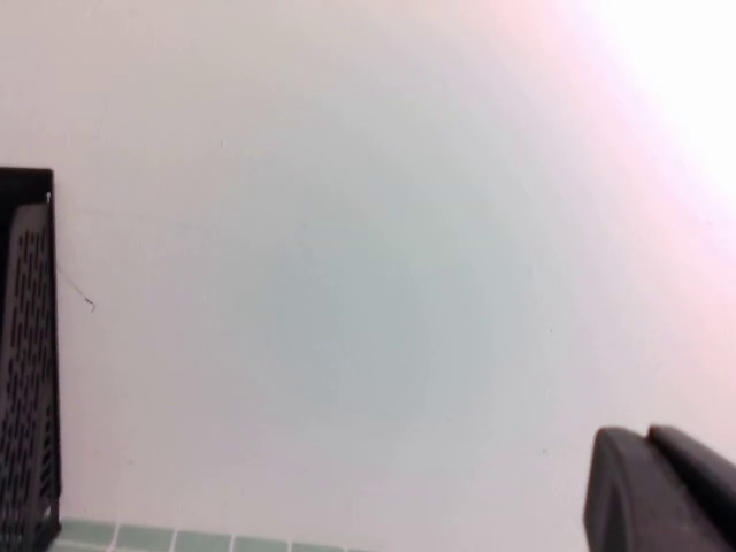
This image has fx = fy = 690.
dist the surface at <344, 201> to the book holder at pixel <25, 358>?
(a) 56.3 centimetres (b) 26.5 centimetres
b
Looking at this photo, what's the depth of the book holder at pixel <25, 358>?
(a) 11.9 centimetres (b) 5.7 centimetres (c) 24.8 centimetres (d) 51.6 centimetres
d
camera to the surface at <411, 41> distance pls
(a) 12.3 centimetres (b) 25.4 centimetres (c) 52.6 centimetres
c
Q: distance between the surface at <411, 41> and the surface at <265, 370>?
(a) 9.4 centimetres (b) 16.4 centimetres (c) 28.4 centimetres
c
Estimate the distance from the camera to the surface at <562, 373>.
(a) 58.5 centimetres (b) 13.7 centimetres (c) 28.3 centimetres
a
